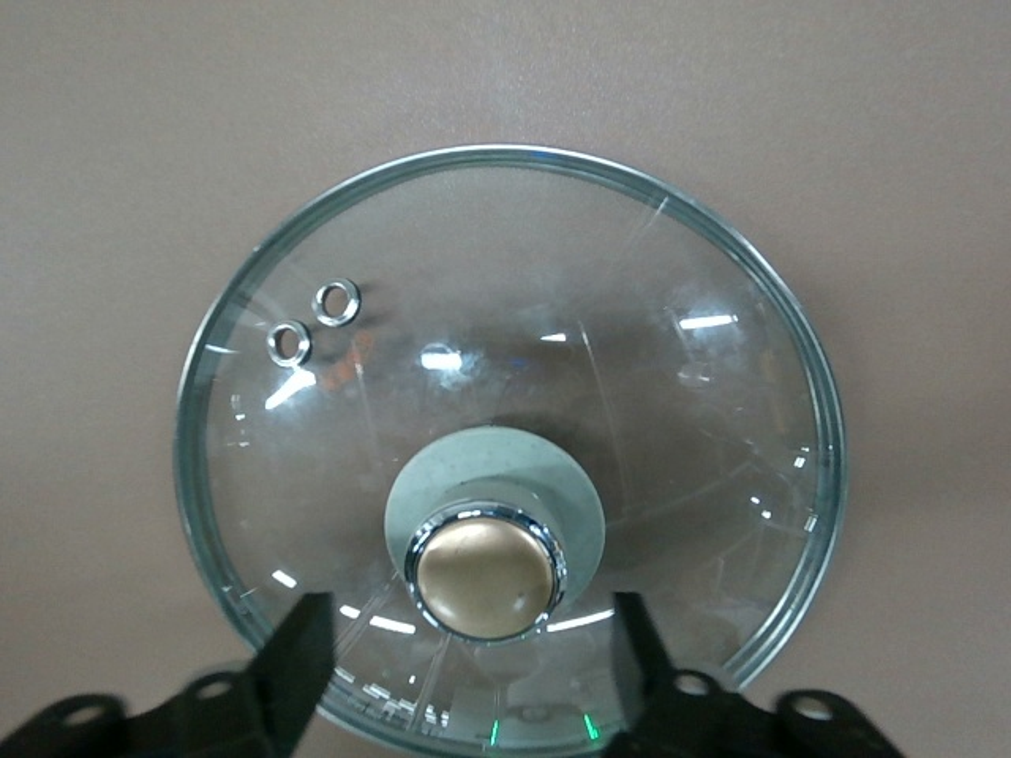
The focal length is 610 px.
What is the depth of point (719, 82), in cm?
19.0
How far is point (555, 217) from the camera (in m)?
0.20
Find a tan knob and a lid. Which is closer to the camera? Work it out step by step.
Tan knob: pixel (485, 575), depth: about 16.9 cm
Lid: pixel (539, 303), depth: about 20.9 cm
Compare the depths: 16.9 < 20.9
Closer to the camera: tan knob
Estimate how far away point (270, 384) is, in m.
0.22
